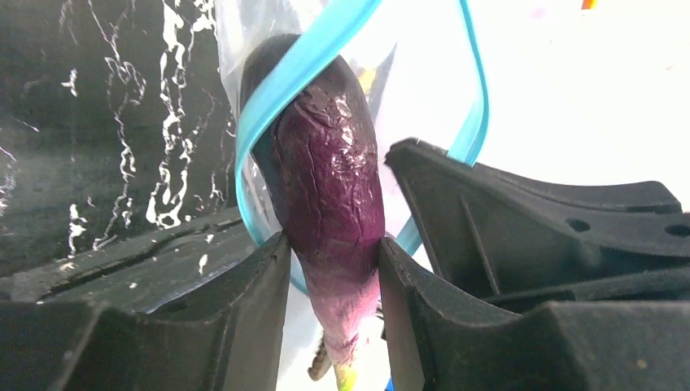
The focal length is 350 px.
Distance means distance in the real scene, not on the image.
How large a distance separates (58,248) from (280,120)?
242mm

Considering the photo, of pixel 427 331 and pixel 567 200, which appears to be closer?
pixel 427 331

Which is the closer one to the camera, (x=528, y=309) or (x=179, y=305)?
(x=179, y=305)

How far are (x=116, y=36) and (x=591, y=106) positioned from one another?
0.731 m

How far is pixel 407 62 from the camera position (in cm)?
75.7

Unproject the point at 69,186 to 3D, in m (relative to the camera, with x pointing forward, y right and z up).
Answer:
(0.245, -0.190, 0.009)

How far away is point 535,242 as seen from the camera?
150mm

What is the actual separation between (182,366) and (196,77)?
304mm

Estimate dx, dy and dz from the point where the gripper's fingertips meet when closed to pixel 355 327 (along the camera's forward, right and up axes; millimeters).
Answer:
(2, 10, -38)

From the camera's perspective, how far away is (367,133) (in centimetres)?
12.4

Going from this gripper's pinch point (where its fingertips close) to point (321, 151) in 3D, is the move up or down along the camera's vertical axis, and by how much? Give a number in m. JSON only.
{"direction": "up", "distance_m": 0.033}

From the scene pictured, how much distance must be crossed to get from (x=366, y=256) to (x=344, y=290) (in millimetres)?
18

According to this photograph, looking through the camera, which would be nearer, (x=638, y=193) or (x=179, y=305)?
(x=179, y=305)

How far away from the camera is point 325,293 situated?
141 mm

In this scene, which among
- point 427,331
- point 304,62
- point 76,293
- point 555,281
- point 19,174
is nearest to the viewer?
point 427,331

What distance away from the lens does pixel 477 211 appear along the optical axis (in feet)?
0.507

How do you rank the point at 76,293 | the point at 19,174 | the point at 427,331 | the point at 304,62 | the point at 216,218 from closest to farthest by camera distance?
the point at 427,331, the point at 304,62, the point at 19,174, the point at 76,293, the point at 216,218

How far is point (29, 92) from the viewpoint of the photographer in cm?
20.5

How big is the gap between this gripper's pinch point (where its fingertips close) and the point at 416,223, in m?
0.044

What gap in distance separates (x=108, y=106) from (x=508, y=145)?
2.241 ft

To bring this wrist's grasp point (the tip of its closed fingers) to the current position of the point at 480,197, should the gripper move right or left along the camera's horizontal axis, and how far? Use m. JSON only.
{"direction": "right", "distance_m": 0.064}

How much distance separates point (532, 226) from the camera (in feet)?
0.486

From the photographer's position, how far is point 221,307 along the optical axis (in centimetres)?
7.2

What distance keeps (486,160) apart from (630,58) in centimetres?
28.4

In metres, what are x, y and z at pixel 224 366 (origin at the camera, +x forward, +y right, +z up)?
(0.060, -0.020, -0.029)

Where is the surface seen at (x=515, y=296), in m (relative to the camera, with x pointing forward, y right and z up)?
(0.154, 0.078, -0.043)

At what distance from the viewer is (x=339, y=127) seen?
0.378 ft
